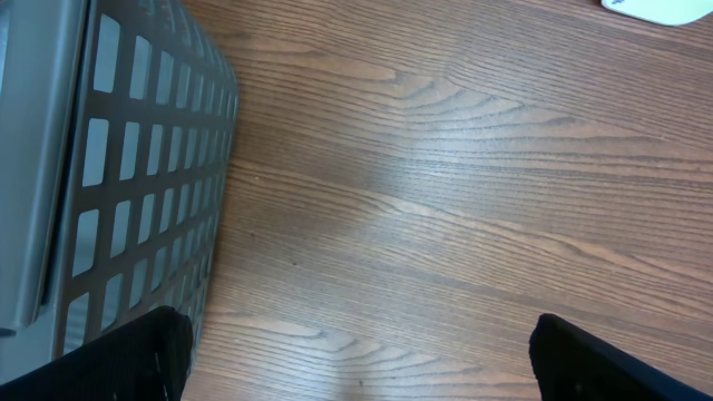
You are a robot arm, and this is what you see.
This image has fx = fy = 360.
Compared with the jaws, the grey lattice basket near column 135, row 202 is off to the left.
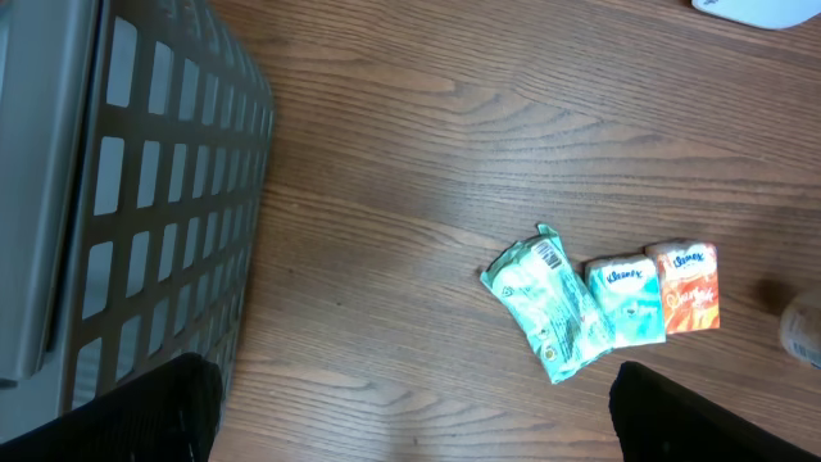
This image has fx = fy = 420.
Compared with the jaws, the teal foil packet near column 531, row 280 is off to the right.
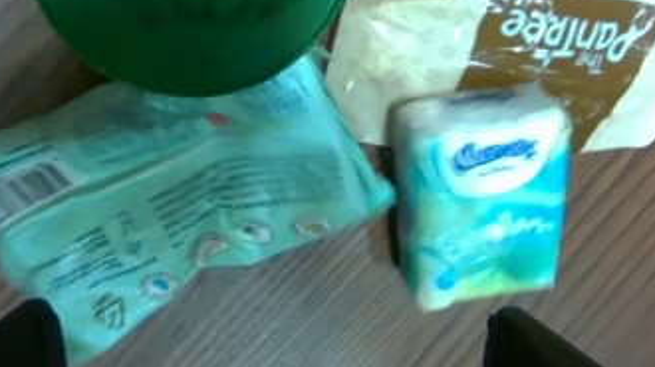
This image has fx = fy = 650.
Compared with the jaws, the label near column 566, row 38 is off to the right.
